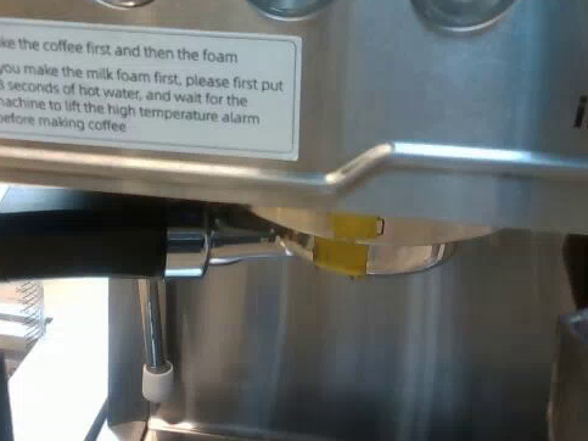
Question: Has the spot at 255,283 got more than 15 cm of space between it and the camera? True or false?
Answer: True.

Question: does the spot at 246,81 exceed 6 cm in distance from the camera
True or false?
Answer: True.

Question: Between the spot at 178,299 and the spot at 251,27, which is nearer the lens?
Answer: The spot at 251,27.

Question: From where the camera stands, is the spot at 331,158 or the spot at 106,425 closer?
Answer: The spot at 331,158.

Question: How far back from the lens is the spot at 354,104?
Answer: Roughly 14.4 cm.

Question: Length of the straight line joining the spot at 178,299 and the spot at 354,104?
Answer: Roughly 17.3 cm.

